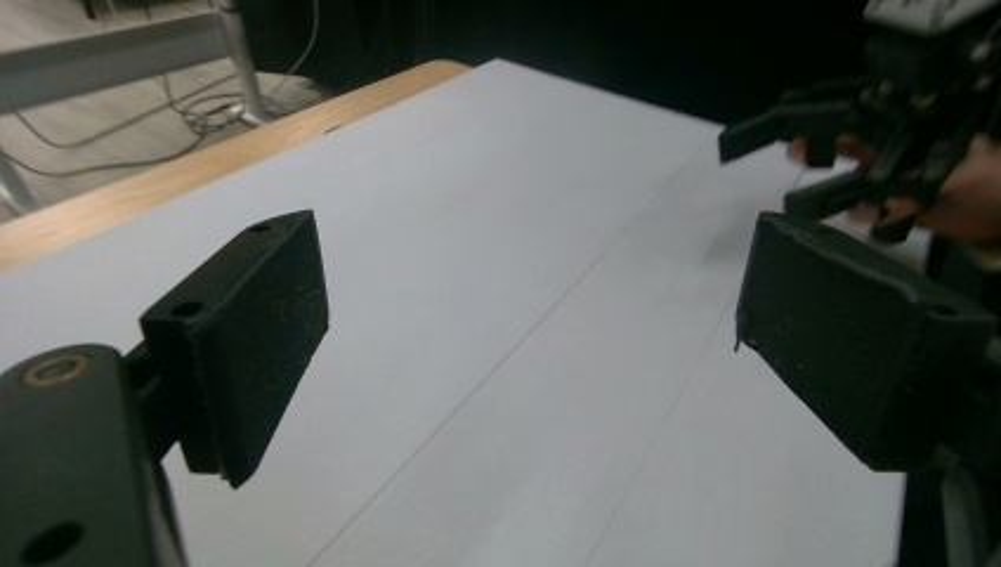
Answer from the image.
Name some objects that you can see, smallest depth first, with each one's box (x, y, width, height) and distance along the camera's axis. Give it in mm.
- grey metal frame: [0, 2, 271, 211], 1359 mm
- black cable: [161, 76, 82, 59], 1913 mm

